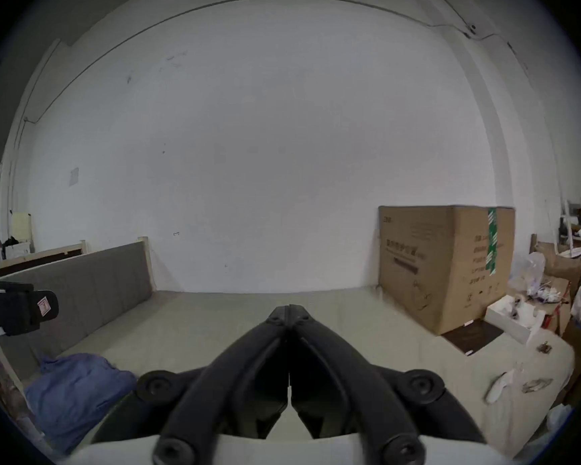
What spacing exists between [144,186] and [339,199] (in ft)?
4.196

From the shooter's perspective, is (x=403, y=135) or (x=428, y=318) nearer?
(x=428, y=318)

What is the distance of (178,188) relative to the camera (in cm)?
103.8

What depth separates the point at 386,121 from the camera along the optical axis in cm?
100.4

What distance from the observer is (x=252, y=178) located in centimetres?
104.5

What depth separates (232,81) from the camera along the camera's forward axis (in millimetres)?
967

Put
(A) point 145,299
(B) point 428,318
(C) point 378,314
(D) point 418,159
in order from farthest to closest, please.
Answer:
(D) point 418,159, (A) point 145,299, (C) point 378,314, (B) point 428,318

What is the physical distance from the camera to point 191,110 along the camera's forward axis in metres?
0.982

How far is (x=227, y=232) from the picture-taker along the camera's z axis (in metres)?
1.074

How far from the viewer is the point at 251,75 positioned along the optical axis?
0.966 metres

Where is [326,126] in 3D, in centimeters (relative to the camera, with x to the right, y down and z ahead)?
(21.5, -62.9, 101.5)

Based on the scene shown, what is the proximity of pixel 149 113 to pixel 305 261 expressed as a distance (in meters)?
1.533

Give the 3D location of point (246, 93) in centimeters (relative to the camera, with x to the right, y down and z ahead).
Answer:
(-27.9, -88.5, 98.2)

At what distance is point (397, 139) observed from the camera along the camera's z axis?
40.06 inches

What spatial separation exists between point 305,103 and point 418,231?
0.957 metres

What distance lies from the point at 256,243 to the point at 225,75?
45.84 inches

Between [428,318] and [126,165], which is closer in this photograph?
[428,318]

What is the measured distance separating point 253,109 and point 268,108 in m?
0.089

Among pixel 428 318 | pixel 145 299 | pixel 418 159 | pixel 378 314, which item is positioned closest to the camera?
pixel 428 318

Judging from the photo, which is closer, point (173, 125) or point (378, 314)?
point (378, 314)

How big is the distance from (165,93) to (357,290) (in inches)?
75.01

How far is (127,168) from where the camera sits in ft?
3.265

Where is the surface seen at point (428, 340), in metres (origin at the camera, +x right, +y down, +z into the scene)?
(0.509, 0.398, 0.508)
